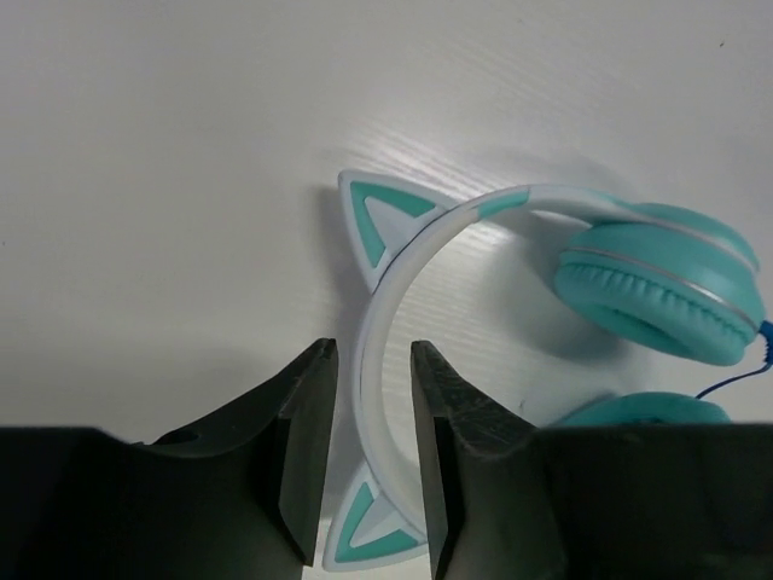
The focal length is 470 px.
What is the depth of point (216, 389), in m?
0.205
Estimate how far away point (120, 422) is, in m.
0.196
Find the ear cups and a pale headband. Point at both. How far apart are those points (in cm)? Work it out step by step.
Ear cups: at (657, 290), depth ≈ 18.5 cm
Pale headband: at (389, 302), depth ≈ 18.2 cm
Difference across the image ≈ 10.6 cm
Depth difference = 18.5 - 18.2 = 0.3 cm
Straight-line distance = √(difference across the image² + depth difference²) = √(10.6² + 0.3²) = 10.6 cm
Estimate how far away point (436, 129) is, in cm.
22.6
